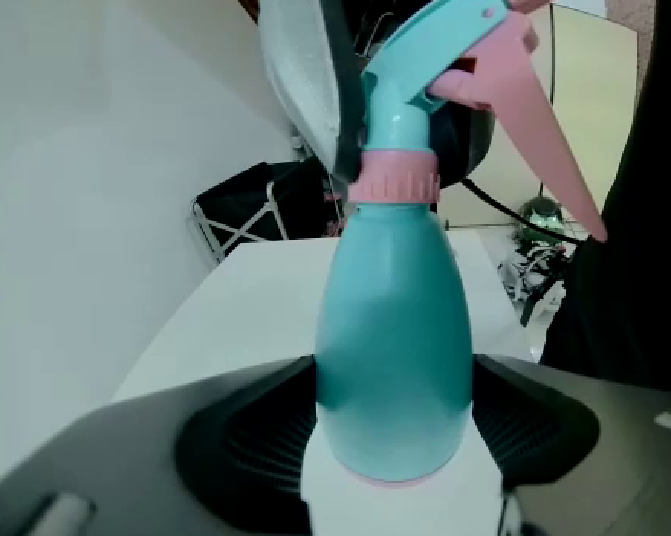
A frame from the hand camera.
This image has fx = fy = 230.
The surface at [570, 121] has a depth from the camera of 884mm.
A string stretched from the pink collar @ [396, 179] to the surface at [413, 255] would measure 21mm.
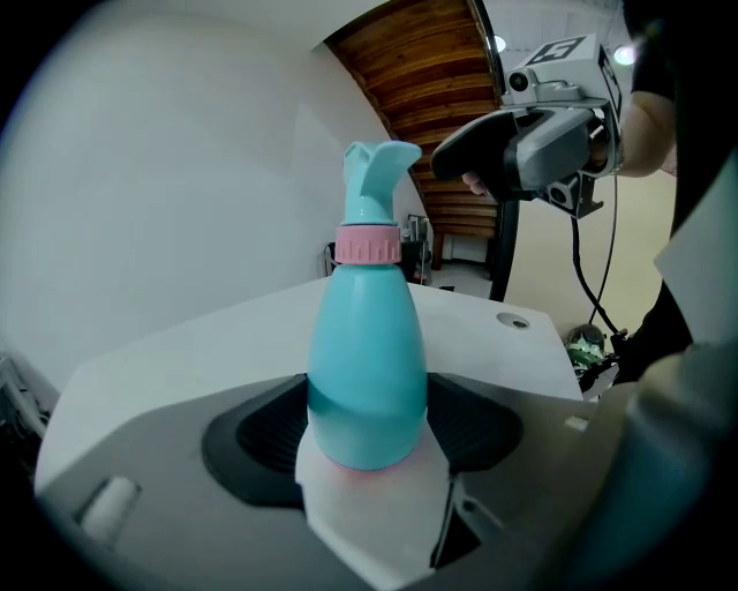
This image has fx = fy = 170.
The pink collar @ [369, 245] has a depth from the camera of 64mm.
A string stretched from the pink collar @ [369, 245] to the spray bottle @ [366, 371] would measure 48mm.
